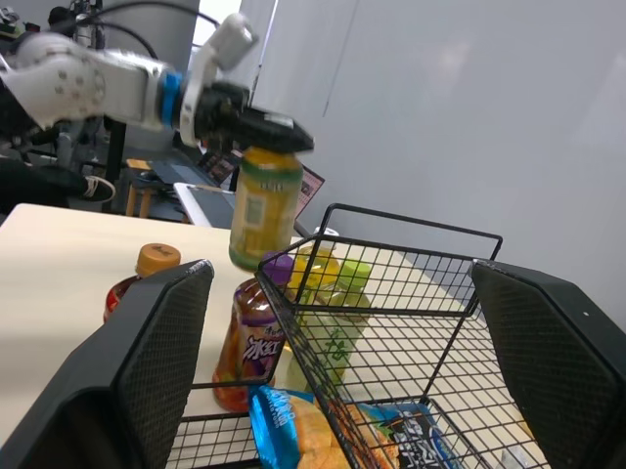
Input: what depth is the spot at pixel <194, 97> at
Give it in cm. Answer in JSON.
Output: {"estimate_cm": 31.0}
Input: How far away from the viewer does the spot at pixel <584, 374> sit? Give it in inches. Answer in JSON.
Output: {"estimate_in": 2.4}
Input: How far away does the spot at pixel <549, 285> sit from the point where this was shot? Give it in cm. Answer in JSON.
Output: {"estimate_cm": 7.4}
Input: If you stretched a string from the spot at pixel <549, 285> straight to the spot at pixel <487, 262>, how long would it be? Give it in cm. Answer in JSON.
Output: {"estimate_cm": 2.3}
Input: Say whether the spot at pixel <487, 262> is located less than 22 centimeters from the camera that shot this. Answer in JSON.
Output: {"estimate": true}
